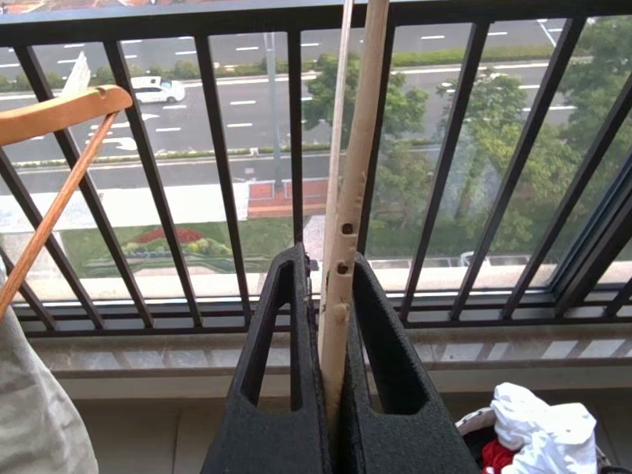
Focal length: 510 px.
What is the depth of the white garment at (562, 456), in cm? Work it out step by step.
Physical size: about 15.5 cm
Endpoints: (513, 459), (596, 455)
Size in pixels = sqrt((596 - 513)^2 + (459 - 455)^2) = 83 px
Distance = focal length * physical size / size in pixels = 510 * 15.5 / 83 = 95.2 cm
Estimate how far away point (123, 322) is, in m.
1.346
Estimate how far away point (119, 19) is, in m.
0.673
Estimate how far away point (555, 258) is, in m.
1.221
